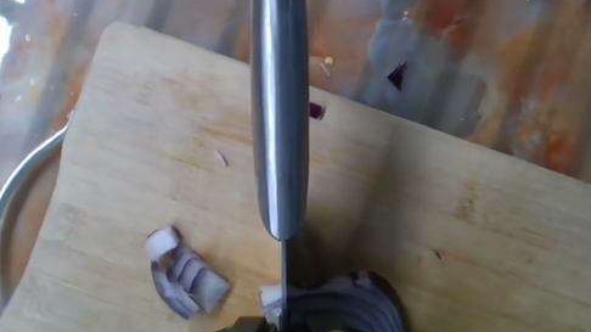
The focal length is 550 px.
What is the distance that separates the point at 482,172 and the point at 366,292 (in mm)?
84

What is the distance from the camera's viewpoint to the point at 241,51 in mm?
294

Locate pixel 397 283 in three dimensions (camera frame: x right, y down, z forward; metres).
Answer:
(0.051, 0.059, 0.276)

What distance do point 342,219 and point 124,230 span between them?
0.358 ft

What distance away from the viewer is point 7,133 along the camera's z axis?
29.2 cm

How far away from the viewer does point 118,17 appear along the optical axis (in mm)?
293

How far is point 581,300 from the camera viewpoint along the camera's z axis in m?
0.28

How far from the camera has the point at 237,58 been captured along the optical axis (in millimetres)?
294

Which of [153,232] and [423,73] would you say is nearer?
[153,232]

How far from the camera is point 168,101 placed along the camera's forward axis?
0.28 meters

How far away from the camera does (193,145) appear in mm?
276

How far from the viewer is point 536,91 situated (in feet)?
0.97

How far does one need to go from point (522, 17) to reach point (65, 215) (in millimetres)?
259

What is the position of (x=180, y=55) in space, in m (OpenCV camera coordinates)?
(-0.058, -0.056, 0.277)

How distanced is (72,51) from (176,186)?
0.09 m

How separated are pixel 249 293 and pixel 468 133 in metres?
0.14

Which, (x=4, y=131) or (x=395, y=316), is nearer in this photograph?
(x=395, y=316)

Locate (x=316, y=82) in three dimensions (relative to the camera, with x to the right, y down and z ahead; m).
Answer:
(0.011, -0.045, 0.294)

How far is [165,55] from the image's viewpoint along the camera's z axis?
0.909 ft
